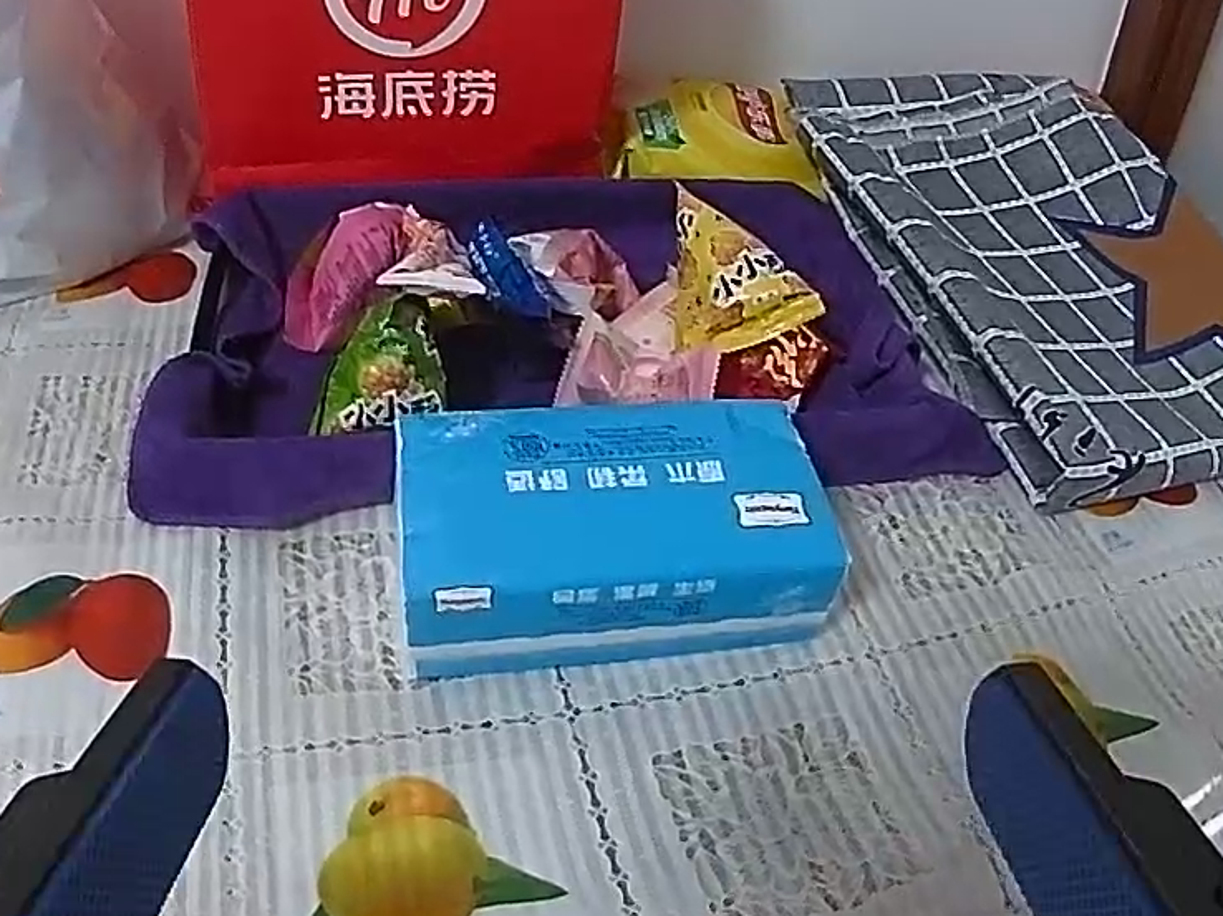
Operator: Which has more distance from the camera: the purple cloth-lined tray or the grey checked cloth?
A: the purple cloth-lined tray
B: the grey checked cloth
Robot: B
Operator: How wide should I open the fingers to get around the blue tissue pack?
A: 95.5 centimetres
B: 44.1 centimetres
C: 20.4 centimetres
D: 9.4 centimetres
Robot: D
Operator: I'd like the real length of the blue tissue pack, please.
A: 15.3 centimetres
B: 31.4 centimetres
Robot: A
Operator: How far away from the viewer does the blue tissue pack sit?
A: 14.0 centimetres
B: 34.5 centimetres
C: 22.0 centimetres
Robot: B
